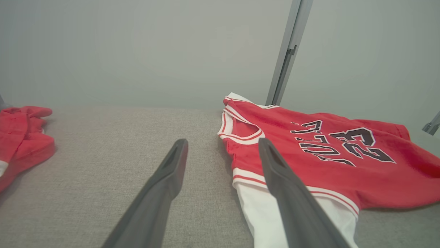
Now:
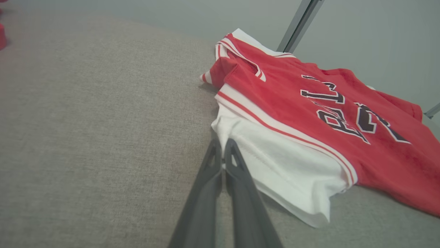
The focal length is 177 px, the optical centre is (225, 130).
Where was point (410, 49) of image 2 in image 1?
[388, 72]
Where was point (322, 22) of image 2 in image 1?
[299, 70]
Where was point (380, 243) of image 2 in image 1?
out of view
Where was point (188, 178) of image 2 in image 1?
[197, 238]
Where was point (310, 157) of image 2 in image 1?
hidden
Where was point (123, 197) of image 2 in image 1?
out of view
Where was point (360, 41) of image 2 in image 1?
[338, 77]
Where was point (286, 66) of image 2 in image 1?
[270, 121]
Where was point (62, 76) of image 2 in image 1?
[98, 170]
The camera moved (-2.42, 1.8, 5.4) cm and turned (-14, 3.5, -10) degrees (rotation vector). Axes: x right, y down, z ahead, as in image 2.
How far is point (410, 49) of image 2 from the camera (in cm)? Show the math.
In image 1: (388, 72)
Lens distortion: too large to triangulate
Estimated depth: about 65.1 cm
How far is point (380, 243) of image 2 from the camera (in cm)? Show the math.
In image 1: out of view, so can't triangulate
Estimated depth: about 15.1 cm
